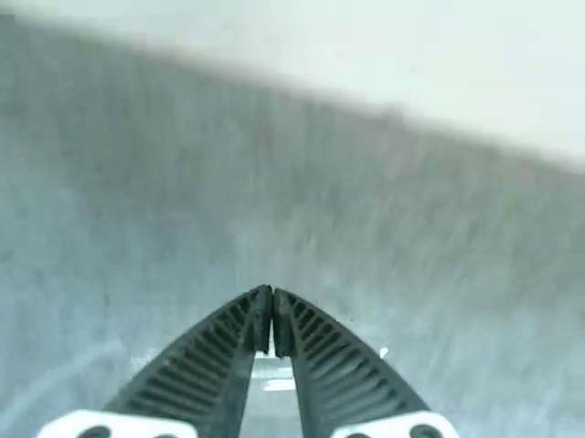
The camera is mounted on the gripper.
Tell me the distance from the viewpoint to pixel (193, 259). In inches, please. 8.7
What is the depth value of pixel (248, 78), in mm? 269
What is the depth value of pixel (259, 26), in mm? 237
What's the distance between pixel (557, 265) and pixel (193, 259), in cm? 20.6
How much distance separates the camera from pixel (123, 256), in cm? 21.7
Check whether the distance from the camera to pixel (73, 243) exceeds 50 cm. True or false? False
